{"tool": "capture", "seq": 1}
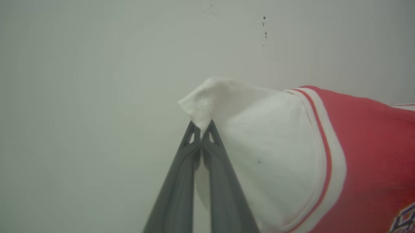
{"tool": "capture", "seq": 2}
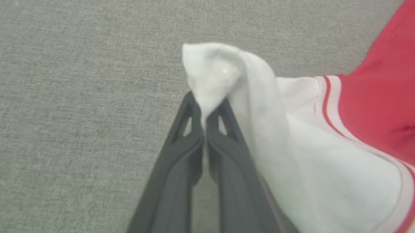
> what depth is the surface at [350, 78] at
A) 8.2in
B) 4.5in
A
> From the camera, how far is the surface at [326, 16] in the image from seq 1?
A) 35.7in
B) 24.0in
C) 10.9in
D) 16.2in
C
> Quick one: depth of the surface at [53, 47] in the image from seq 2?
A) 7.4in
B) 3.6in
A
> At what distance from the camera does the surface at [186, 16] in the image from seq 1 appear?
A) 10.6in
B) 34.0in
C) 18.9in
A
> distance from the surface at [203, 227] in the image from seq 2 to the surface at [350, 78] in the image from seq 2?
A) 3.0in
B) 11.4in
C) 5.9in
C
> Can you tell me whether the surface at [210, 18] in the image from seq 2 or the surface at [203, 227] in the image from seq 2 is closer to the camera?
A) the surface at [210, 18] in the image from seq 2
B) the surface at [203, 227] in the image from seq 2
B
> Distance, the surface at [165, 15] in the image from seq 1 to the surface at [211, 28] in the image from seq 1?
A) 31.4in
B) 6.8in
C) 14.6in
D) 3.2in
D
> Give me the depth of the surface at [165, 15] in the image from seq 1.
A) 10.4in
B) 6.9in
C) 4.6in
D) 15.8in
A
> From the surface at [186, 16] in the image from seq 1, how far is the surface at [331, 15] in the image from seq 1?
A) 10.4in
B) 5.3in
A
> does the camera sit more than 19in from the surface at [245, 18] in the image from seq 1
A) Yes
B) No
B
